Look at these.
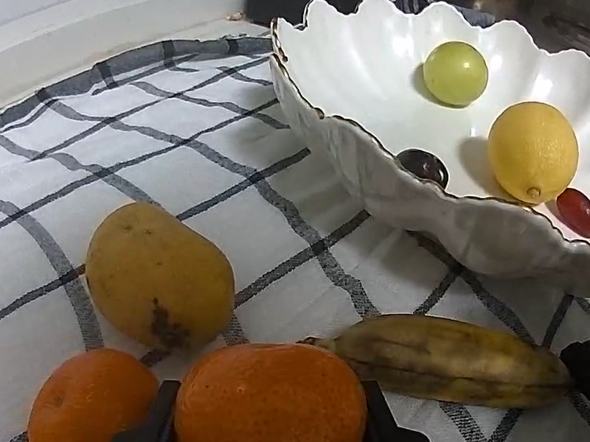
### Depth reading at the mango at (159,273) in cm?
15.0 centimeters

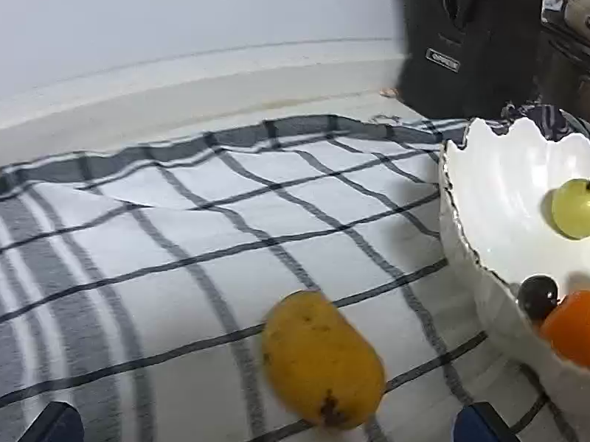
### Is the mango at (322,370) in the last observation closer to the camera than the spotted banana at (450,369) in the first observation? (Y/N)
N

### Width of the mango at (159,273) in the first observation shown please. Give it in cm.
4.6 centimeters

